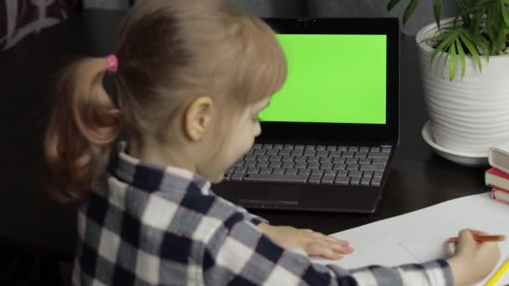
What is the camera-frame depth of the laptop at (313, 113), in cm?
210.6
